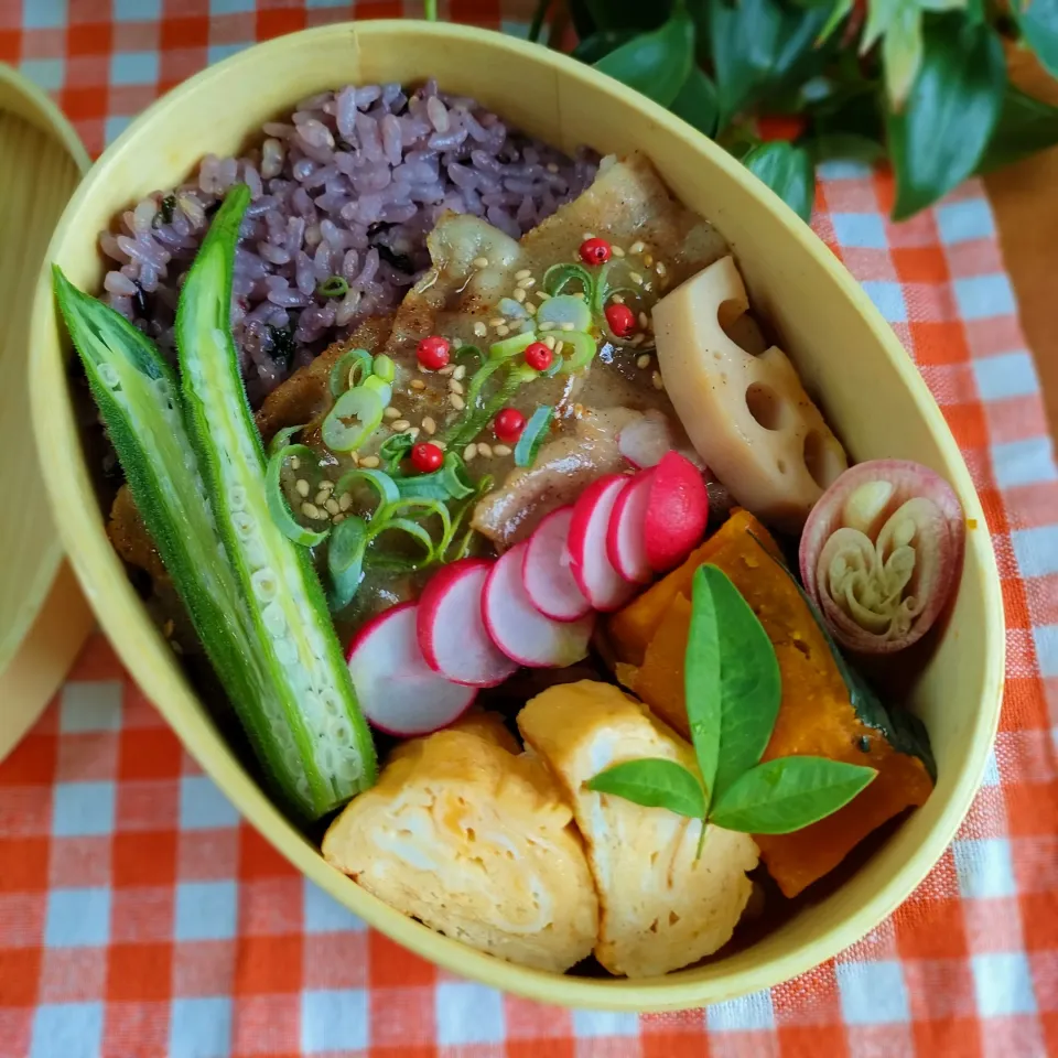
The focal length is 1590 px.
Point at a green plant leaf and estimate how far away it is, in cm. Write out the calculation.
Location: (703, 679)
Opposite edges: (701, 567), (703, 813)
Apparent size = sqrt((703 - 701)^2 + (813 - 567)^2) = 246 px
Physical size ≈ 3.6 cm
Distance = focal length * physical size / apparent size = 1590 * 3.6 / 246 = 23.3 cm
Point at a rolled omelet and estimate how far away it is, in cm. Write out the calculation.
Location: (637, 837)
Opposite edges: (567, 684), (699, 958)
Apparent size = sqrt((699 - 567)^2 + (958 - 684)^2) = 304 px
Physical size ≈ 4.5 cm
Distance = focal length * physical size / apparent size = 1590 * 4.5 / 304 = 23.5 cm
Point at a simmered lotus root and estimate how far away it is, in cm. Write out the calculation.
Location: (742, 402)
Opposite edges: (678, 288), (806, 517)
Apparent size = sqrt((806 - 678)^2 + (517 - 288)^2) = 262 px
Physical size ≈ 4.4 cm
Distance = focal length * physical size / apparent size = 1590 * 4.4 / 262 = 26.7 cm
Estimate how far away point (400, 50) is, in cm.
28.5
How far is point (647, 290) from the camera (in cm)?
27.9
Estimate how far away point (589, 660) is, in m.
0.267
